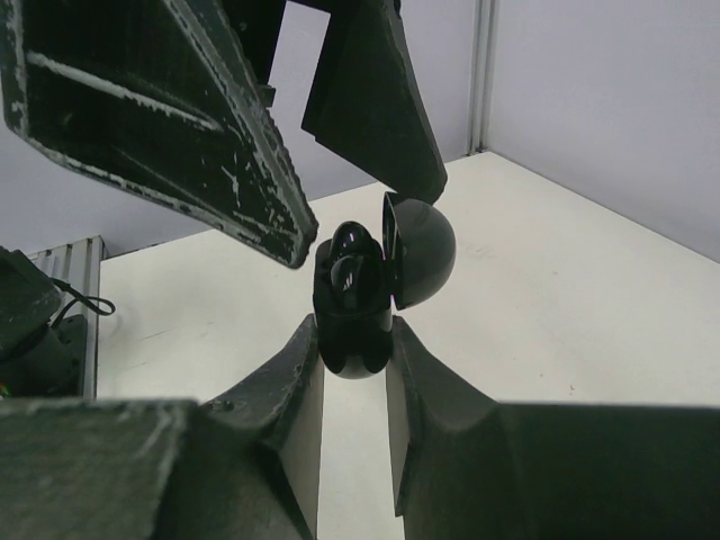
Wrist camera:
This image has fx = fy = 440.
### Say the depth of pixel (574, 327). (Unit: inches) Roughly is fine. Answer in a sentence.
The z-distance from the camera to pixel (574, 327) is 18 inches.

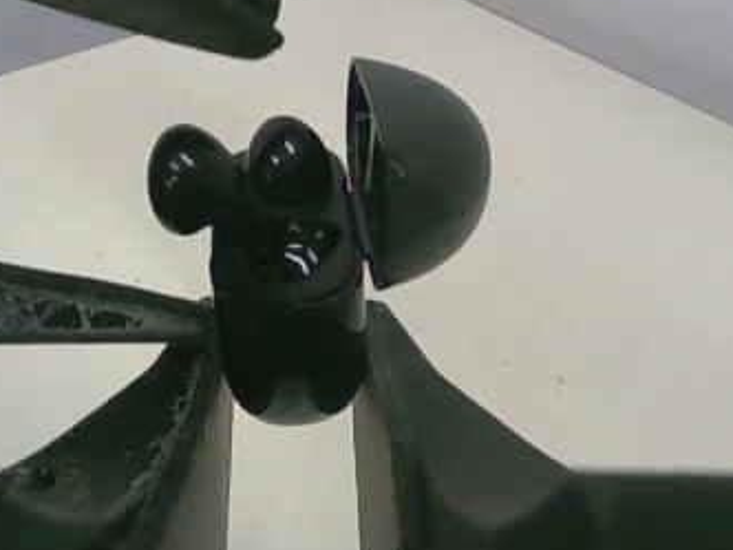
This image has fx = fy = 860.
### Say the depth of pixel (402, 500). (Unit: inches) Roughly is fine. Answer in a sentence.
The z-distance from the camera to pixel (402, 500) is 3 inches.

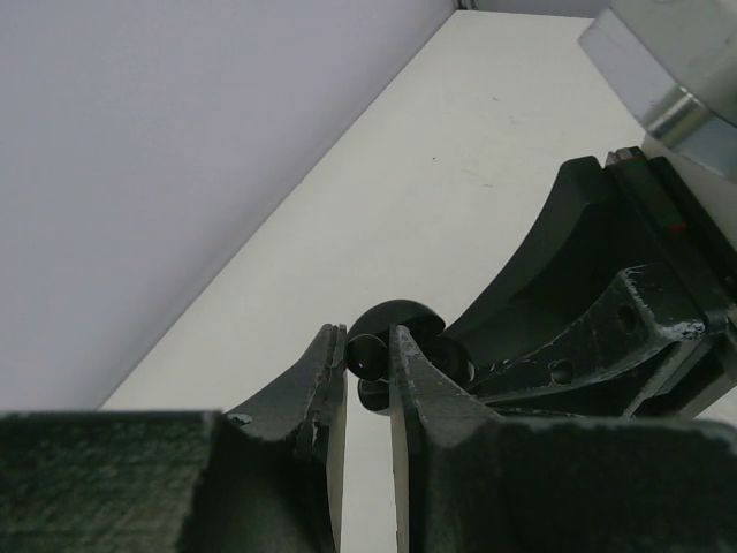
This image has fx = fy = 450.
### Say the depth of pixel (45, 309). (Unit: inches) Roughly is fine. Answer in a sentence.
The z-distance from the camera to pixel (45, 309) is 23 inches.

